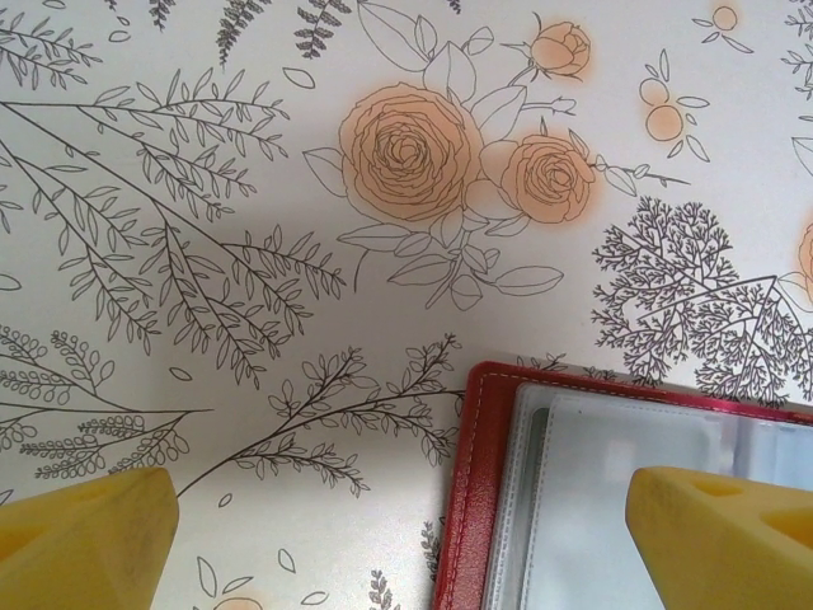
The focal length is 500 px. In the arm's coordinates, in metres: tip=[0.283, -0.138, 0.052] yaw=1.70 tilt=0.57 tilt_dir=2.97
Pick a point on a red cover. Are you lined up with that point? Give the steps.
Red cover: pixel (492, 384)
Spot straight below the gripper: (391, 448)
Error right in the image ≈ 0.026 m
Error up in the image ≈ 0.017 m
Image right, in the arm's axes = (cos(yaw), sin(yaw)) = (cos(1.70), sin(1.70)) = (-0.129, 0.992)
Image up, in the arm's axes = (-sin(yaw), cos(yaw)) = (-0.992, -0.129)
Move = error right · image right + error up · image up = 0.026 · (-0.129, 0.992) + 0.017 · (-0.992, -0.129) = (-0.020, 0.024) m
Goal = tip + move = (0.283, -0.138) + (-0.020, 0.024) = (0.263, -0.114) m
Distance to move = √((-0.020)² + 0.024²) = 0.031 m
Lined up (within 0.02 m)? 0.031 ≥ 0.02, so no
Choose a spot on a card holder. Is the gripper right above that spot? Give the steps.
Card holder: pixel (563, 553)
Spot straight below the gripper: (391, 448)
Error right in the image ≈ 0.048 m
Error up in the image ≈ -0.031 m
Image right, in the arm's axes = (cos(yaw), sin(yaw)) = (cos(1.70), sin(1.70)) = (-0.129, 0.992)
Image up, in the arm's axes = (-sin(yaw), cos(yaw)) = (-0.992, -0.129)
Move = error right · image right + error up · image up = 0.048 · (-0.129, 0.992) + (-0.031) · (-0.992, -0.129) = (0.025, 0.052) m
Goal = tip + move = (0.283, -0.138) + (0.025, 0.052) = (0.308, -0.086) m
Distance to move = √(0.025² + 0.052²) = 0.058 m
Lined up (within 0.02 m)? 0.058 ≥ 0.02, so no
